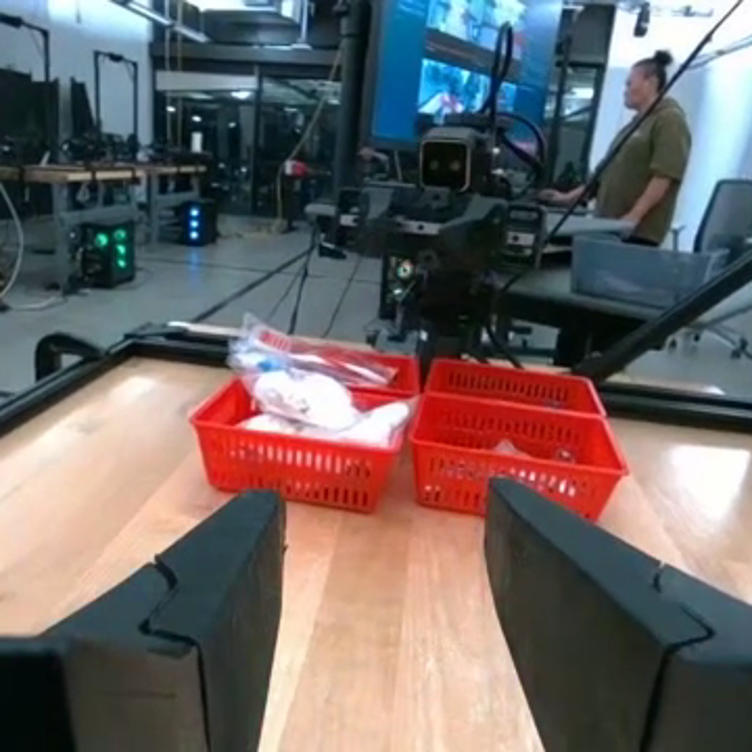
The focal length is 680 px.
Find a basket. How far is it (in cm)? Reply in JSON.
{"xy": [571, 468], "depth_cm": 46.0}
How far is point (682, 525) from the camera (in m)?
0.509
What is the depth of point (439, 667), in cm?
34.9
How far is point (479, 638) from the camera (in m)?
0.373
